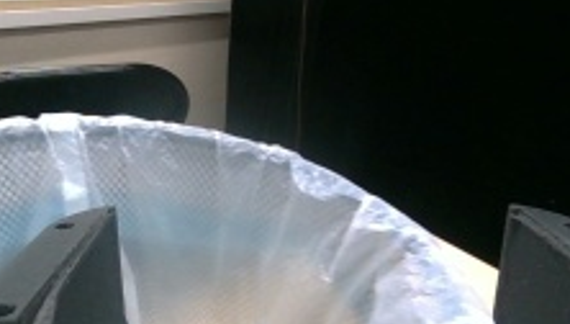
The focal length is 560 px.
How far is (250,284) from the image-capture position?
0.271 metres

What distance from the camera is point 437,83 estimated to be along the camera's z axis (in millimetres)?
1475

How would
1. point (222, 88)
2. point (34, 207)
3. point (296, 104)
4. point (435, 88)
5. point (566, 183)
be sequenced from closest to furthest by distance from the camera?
point (34, 207) < point (566, 183) < point (435, 88) < point (296, 104) < point (222, 88)

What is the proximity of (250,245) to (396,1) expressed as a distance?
1.363m

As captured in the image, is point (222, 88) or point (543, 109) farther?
point (222, 88)

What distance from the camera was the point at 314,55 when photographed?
1.614 metres

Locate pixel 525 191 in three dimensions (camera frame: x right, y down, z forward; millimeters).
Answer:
(580, 74, 1377)

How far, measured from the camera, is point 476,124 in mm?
1427

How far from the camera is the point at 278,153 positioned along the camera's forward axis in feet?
0.834

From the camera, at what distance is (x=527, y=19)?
1.298 meters

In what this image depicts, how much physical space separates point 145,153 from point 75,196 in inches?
1.50

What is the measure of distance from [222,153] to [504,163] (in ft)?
4.159

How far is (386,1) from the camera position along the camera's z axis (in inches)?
60.25

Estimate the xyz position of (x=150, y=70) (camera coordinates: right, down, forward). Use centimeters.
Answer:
(-22.1, -14.8, 91.1)

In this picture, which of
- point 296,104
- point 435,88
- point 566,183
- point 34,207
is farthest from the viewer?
point 296,104

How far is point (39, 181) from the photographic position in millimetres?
249

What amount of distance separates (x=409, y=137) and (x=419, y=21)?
303 millimetres

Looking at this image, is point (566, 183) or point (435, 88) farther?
point (435, 88)

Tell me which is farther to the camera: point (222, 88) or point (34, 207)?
point (222, 88)

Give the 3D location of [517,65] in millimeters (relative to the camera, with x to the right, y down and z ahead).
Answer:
(535, -220, 1334)

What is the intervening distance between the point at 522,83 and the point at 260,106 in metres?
0.676

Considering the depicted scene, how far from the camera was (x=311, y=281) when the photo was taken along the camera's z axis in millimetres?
244

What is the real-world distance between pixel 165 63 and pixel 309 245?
1538 millimetres
